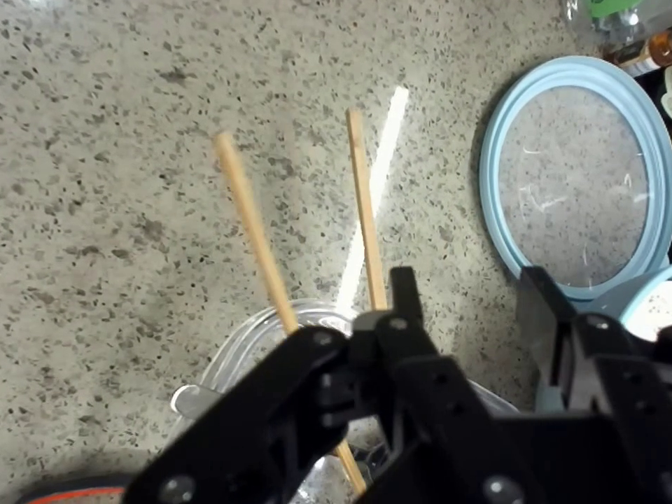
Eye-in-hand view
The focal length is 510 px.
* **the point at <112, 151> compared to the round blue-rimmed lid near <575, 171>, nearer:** The point at <112, 151>.
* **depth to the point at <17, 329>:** 9.9 inches.
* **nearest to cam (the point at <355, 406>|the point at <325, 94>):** The point at <355, 406>.
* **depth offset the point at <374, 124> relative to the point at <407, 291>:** 6.7 inches.
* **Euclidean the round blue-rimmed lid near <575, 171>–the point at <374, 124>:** 6.6 inches.
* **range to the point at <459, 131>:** 13.4 inches.
